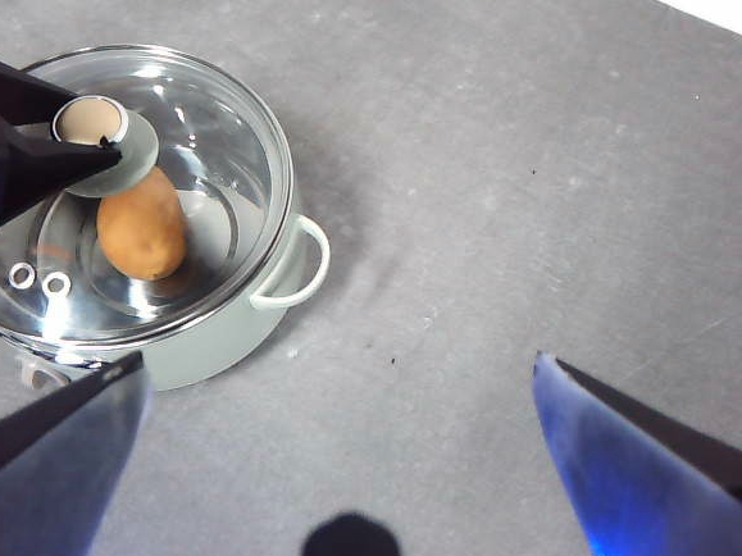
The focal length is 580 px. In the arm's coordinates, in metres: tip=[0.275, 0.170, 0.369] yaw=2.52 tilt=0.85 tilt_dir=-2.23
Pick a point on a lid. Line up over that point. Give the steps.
Lid: pixel (45, 285)
Spot straight below the gripper: (313, 498)
Gap right in the picture ≈ -0.199 m
Gap up in the picture ≈ 0.132 m
Picture right, in the arm's axes = (cos(yaw), sin(yaw)) = (cos(2.52), sin(2.52)) = (-0.813, 0.582)
Picture up, in the arm's axes = (-sin(yaw), cos(yaw)) = (-0.582, -0.813)
Move = gap right × picture right + gap up × picture up = -0.199 × (-0.813, 0.582) + 0.132 × (-0.582, -0.813) = (0.085, -0.223) m
New position = tip + move = (0.275, 0.170) + (0.085, -0.223) = (0.360, -0.053) m
Distance to move = √(0.085² + (-0.223)²) = 0.239 m
Already lined up (within 0.02 m)? 0.239 ≥ 0.02, so no
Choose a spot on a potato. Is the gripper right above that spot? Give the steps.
Potato: pixel (140, 223)
Spot straight below the gripper: (313, 498)
Gap right in the picture ≈ -0.135 m
Gap up in the picture ≈ 0.174 m
Picture right, in the arm's axes = (cos(yaw), sin(yaw)) = (cos(2.52), sin(2.52)) = (-0.813, 0.582)
Picture up, in the arm's axes = (-sin(yaw), cos(yaw)) = (-0.582, -0.813)
Move = gap right × picture right + gap up × picture up = -0.135 × (-0.813, 0.582) + 0.174 × (-0.582, -0.813) = (0.008, -0.220) m
New position = tip + move = (0.275, 0.170) + (0.008, -0.220) = (0.283, -0.050) m
Distance to move = √(0.008² + (-0.220)²) = 0.220 m
Lined up (within 0.02 m)? 0.220 ≥ 0.02, so no
